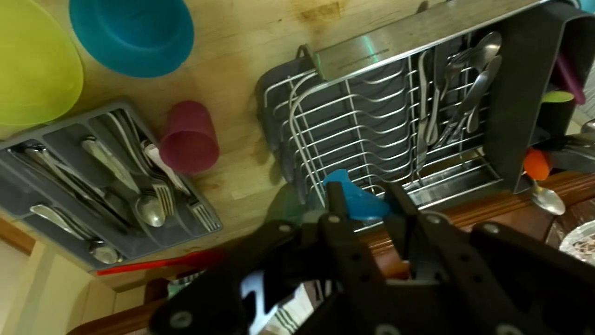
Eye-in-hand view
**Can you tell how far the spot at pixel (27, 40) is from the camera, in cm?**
38.8 centimeters

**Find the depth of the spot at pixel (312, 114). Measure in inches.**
19.5 inches

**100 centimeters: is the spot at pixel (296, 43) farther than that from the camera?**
no

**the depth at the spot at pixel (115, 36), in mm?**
404 millimeters

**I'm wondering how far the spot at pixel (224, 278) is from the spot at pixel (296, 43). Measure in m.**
0.421 meters

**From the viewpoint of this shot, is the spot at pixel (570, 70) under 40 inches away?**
yes

